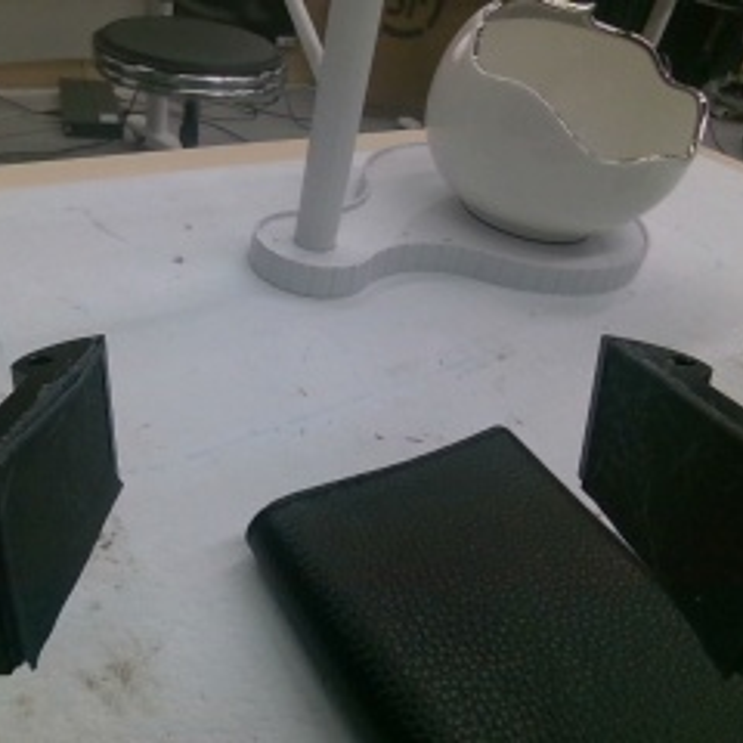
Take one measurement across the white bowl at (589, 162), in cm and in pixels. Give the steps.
True size ≈ 12.7 cm
Edges: (443, 56), (668, 194)
Apparent size = √((668 − 443)² + (194 − 56)²) = 264 px
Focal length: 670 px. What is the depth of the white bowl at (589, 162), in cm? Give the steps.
Distance from the camera = focal length × true size ÷ apparent size = 670 × 12.7 ÷ 264 = 32.2 cm
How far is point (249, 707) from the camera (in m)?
0.157
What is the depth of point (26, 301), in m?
0.271
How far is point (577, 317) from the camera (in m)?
0.328
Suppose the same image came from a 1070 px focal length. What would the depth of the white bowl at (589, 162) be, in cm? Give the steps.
Distance from the camera = focal length × true size ÷ apparent size = 1070 × 12.7 ÷ 264 = 51.5 cm
